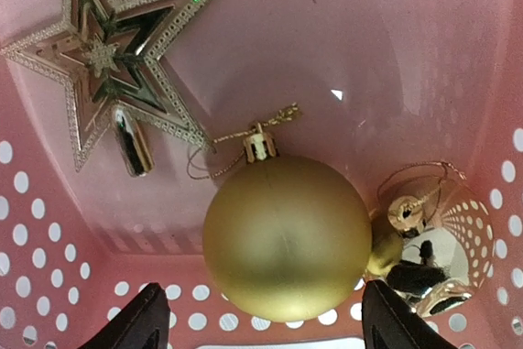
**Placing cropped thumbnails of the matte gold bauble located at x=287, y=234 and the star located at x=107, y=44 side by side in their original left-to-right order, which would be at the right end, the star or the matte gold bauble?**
the matte gold bauble

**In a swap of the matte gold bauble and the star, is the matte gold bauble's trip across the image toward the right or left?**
left

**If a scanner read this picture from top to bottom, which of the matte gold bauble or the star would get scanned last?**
the matte gold bauble

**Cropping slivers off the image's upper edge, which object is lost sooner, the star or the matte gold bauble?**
the star

